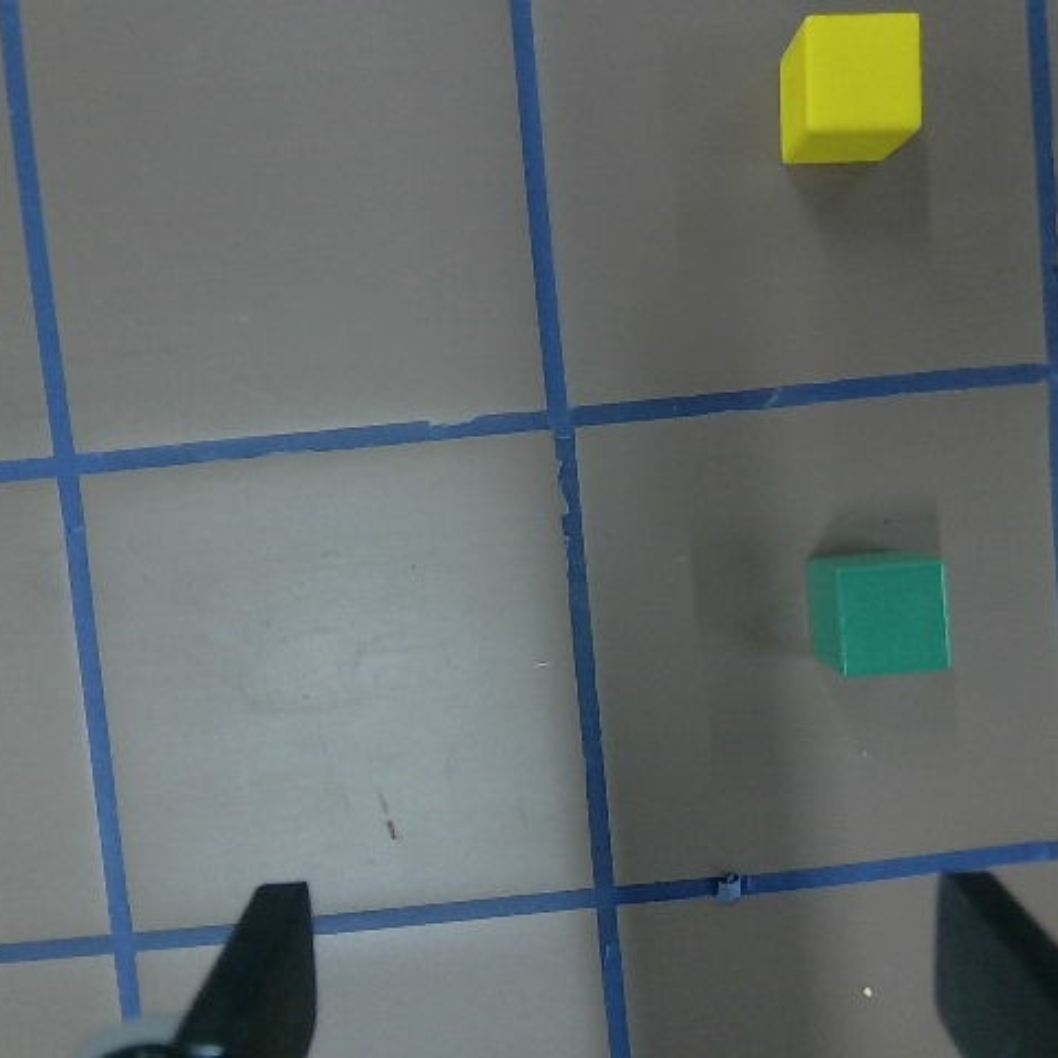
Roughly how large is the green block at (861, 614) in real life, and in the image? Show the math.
True size ≈ 5.9 cm
Endpoints: (812, 619), (946, 608)
Size in pixels = √((946 − 812)² + (619 − 608)²) = 134 px
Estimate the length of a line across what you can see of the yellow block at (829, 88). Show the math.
True size ≈ 5.9 cm
Endpoints: (781, 88), (920, 88)
Size in pixels = 920 − 781 = 139 px
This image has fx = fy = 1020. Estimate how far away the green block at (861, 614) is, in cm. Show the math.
Distance = focal length × true size ÷ size in pixels = 1020 × 5.9 ÷ 134 = 44.9 cm
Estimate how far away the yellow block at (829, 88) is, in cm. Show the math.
Distance = focal length × true size ÷ size in pixels = 1020 × 5.9 ÷ 139 = 43.3 cm
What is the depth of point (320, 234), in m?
0.48
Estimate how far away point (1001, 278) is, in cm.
48.9
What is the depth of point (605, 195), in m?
0.48
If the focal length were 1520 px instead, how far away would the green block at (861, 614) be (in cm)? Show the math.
Distance = focal length × true size ÷ size in pixels = 1520 × 5.9 ÷ 134 = 66.9 cm
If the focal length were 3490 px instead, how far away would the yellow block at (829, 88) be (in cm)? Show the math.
Distance = focal length × true size ÷ size in pixels = 3490 × 5.9 ÷ 139 = 148.1 cm
